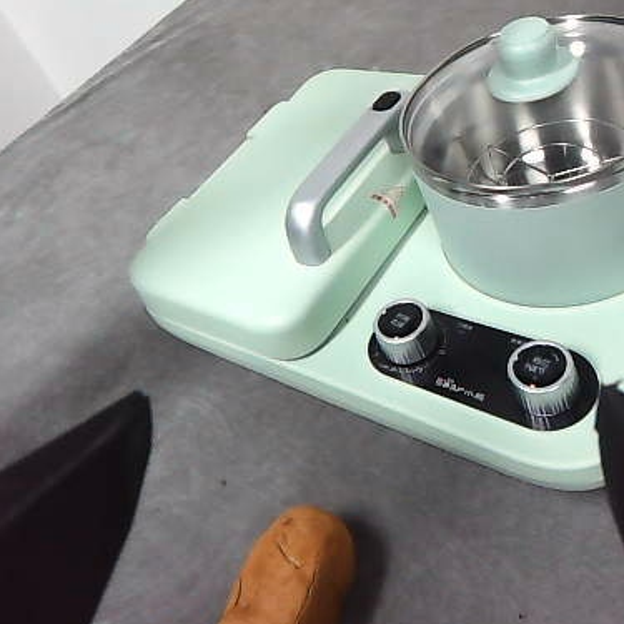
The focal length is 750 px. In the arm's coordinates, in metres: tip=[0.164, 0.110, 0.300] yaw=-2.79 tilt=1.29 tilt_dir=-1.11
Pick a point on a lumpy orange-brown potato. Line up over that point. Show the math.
Lumpy orange-brown potato: at (290, 579)
Going straight down, the gripper lands: below the picture
Offset right in the picture: about -0.124 m
Offset up in the picture: about 0.103 m
Picture right, in the arm's axes = (cos(yaw), sin(yaw)) = (cos(-2.79), sin(-2.79)) = (-0.939, -0.344)
Picture up, in the arm's axes = (-sin(yaw), cos(yaw)) = (0.344, -0.939)
Move = offset right * picture right + offset up * picture up = -0.124 * (-0.939, -0.344) + 0.103 * (0.344, -0.939) = (0.152, -0.054) m
New position = tip + move = (0.164, 0.110) + (0.152, -0.054) = (0.316, 0.056) m
Length of the move = sqrt(0.152^2 + (-0.054)^2) = 0.161 m
Lined up before the move (within 0.02 m)? 0.161 >= 0.02, so no
